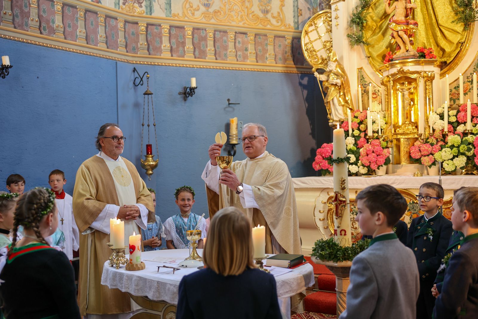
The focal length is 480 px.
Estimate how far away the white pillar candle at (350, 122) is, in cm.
660.2
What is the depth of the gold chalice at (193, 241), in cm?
294.5
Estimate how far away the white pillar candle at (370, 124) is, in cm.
639.5
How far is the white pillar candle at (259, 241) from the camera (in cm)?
254.3
